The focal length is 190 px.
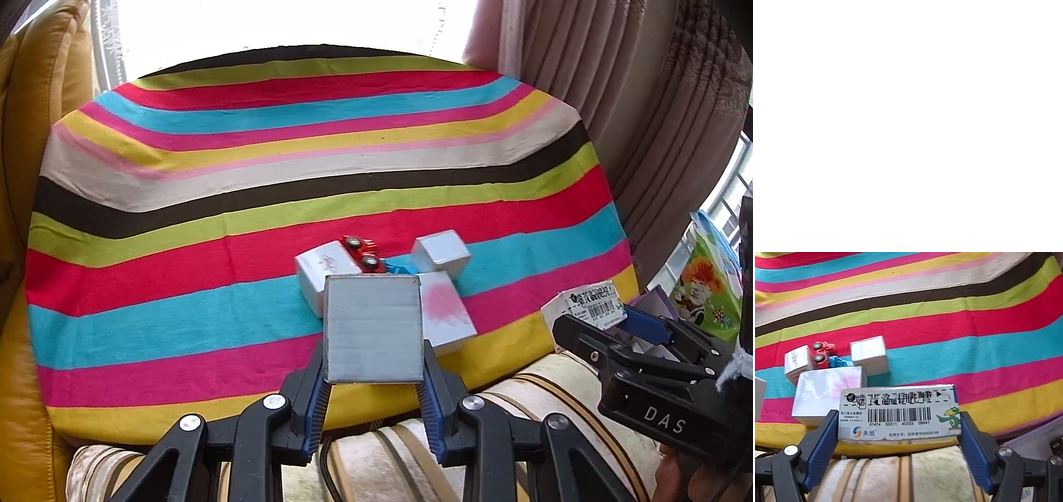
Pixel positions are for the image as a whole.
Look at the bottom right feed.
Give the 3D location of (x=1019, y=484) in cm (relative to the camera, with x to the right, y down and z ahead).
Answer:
(4.1, 4.1, 5.4)

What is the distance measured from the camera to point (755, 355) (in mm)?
302

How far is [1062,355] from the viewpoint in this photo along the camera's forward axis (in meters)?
0.248

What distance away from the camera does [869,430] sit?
0.339 feet

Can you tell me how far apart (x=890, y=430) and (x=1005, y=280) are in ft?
1.297

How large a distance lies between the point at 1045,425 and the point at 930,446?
15.3 cm

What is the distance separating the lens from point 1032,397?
219 mm

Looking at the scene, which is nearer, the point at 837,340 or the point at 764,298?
the point at 837,340

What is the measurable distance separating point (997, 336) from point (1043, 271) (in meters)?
0.191

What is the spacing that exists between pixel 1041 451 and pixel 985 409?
18.1cm

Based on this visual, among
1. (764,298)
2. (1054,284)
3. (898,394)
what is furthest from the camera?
(764,298)

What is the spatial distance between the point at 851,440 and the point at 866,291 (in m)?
0.365

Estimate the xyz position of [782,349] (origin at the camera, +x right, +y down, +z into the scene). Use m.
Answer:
(-0.241, -0.048, 0.302)

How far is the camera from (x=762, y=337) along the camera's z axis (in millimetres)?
331

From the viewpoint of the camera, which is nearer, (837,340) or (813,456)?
(813,456)

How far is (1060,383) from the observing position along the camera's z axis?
0.223m

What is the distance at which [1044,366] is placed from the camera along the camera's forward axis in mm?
243

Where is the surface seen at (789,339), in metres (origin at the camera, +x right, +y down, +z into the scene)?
(-0.234, -0.070, 0.316)

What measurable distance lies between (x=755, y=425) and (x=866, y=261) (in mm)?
484

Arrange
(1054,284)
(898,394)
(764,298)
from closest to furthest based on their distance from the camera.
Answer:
(898,394)
(1054,284)
(764,298)

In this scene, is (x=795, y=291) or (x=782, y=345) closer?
(x=782, y=345)

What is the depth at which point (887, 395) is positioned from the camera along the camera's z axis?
113 mm

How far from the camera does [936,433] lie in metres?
0.103
